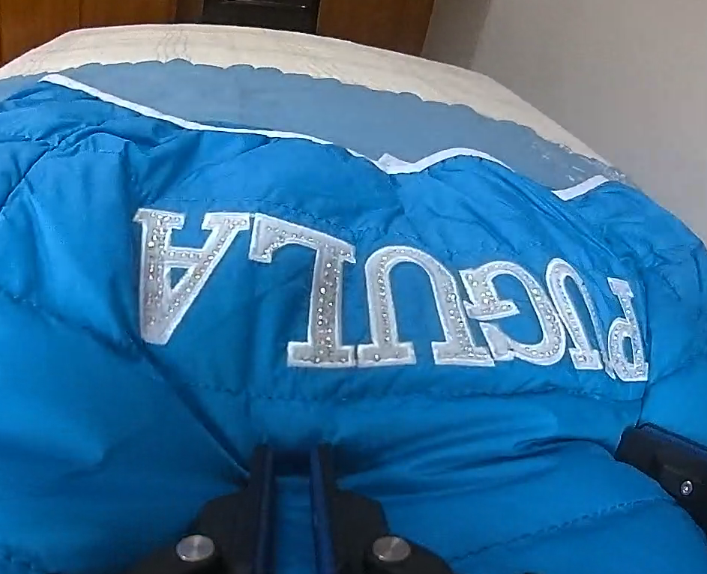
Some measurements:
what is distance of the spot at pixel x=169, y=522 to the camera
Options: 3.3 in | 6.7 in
3.3 in

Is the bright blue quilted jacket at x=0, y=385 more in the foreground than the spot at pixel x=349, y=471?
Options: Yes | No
Yes

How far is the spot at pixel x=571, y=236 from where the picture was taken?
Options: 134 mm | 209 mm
209 mm

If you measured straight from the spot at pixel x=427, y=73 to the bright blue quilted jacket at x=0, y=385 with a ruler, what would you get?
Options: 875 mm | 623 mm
875 mm

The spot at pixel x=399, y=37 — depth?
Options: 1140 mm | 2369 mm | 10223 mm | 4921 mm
2369 mm

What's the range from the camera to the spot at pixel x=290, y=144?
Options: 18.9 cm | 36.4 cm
18.9 cm

